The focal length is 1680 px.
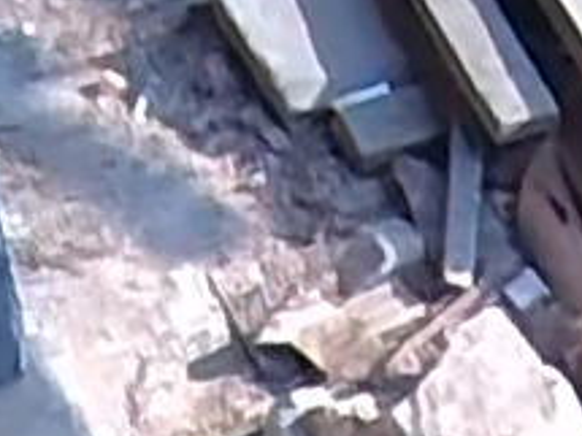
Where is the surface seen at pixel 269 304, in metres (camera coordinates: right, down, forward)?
(-0.010, 0.042, 0.820)

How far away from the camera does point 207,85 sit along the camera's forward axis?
907 millimetres

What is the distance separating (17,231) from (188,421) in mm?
146

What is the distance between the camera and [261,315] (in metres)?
0.816

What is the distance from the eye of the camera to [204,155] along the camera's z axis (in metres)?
0.884

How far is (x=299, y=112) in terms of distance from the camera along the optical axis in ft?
2.844

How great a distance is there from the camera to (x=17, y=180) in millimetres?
887

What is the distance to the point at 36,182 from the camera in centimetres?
88.7

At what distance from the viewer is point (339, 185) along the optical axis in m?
0.845

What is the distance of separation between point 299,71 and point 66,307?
0.170 metres

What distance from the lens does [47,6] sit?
0.997 metres

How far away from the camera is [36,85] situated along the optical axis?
3.128 feet

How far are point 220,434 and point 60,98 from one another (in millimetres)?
249

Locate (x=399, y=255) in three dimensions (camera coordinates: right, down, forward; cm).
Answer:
(5.2, 1.8, 81.1)

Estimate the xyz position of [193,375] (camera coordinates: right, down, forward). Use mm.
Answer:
(-46, 75, 805)

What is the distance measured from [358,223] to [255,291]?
0.060 m
